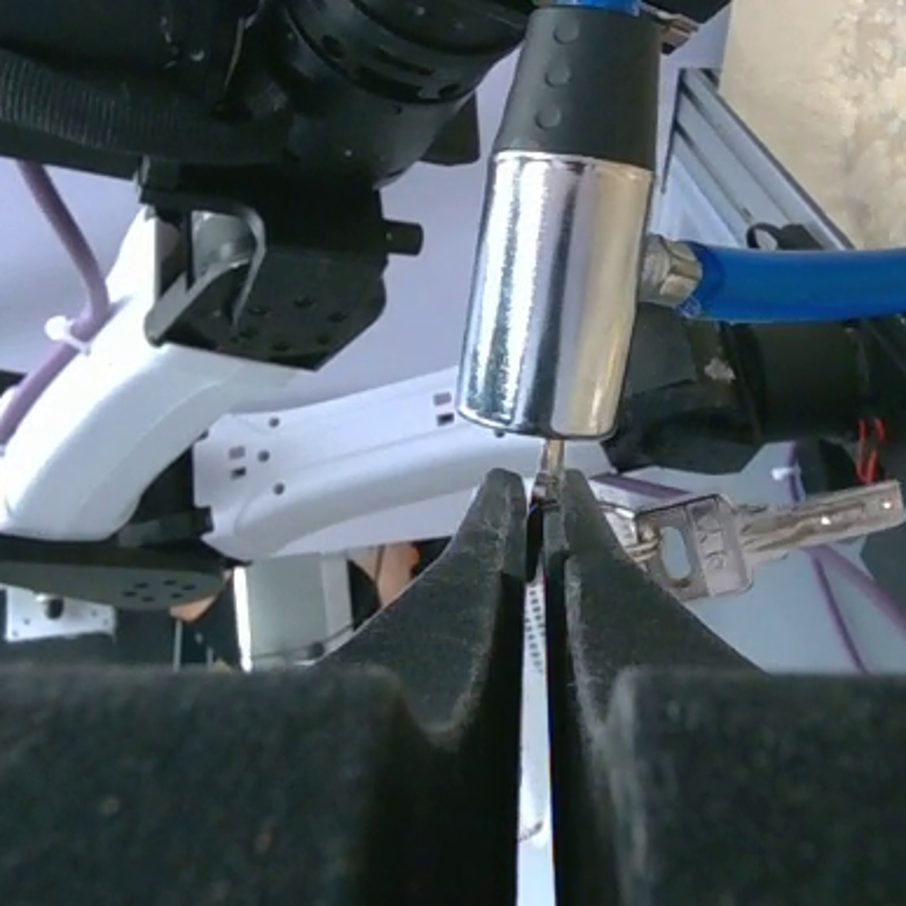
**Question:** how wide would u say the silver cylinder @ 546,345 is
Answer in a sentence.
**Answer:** The silver cylinder @ 546,345 has a width of 21 millimeters.

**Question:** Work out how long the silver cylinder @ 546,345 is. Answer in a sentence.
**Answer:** The actual length of the silver cylinder @ 546,345 is close to 35 millimeters.

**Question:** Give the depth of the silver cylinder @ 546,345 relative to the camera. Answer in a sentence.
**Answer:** Along the camera's viewing axis, the silver cylinder @ 546,345 is 129 millimeters out.

